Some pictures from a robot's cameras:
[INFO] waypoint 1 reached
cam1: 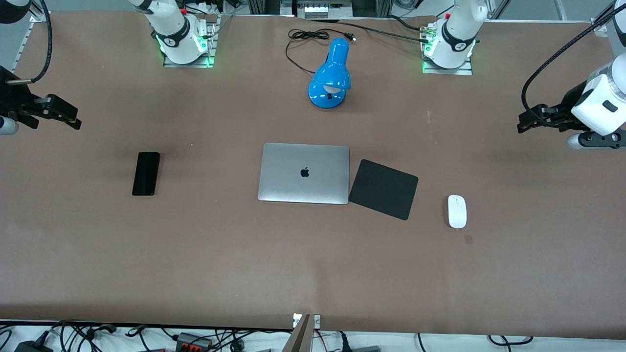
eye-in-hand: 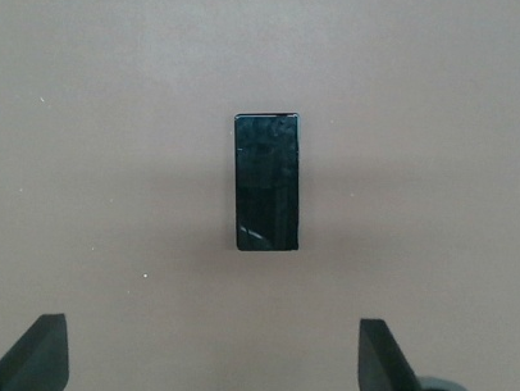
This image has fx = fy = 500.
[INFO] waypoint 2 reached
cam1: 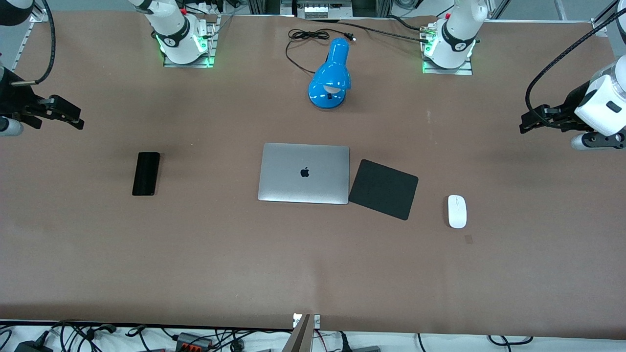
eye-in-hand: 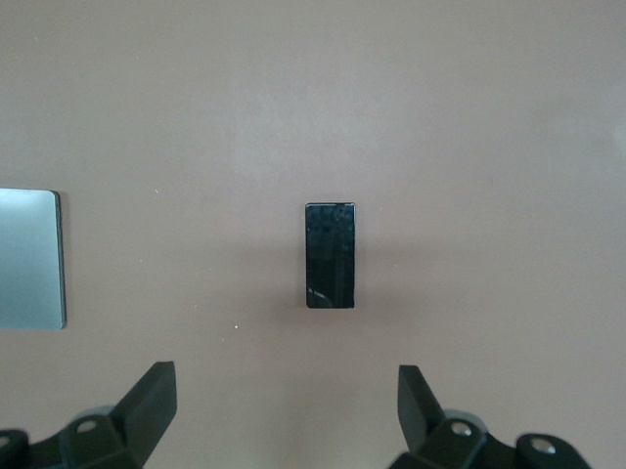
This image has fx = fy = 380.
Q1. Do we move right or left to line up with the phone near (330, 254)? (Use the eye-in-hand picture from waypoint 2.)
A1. Pretty sure it's right.

